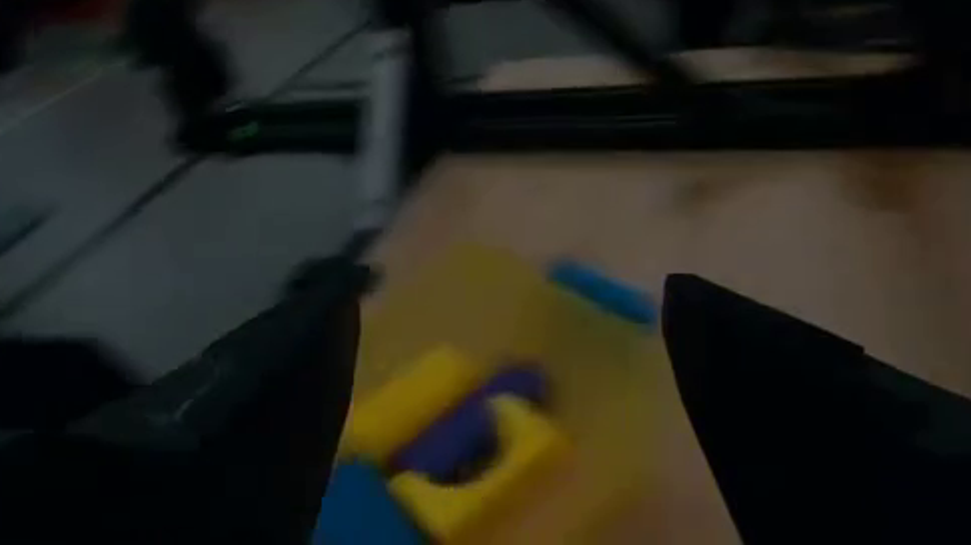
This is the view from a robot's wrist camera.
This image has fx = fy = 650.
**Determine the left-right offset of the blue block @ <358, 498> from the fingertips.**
0.05 m left.

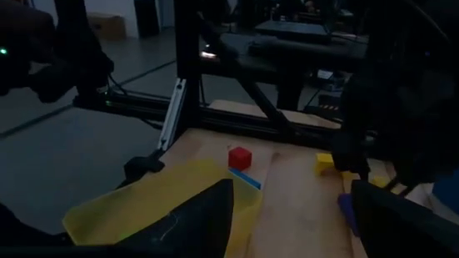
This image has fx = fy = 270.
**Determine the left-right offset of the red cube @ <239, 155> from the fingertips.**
0.06 m left.

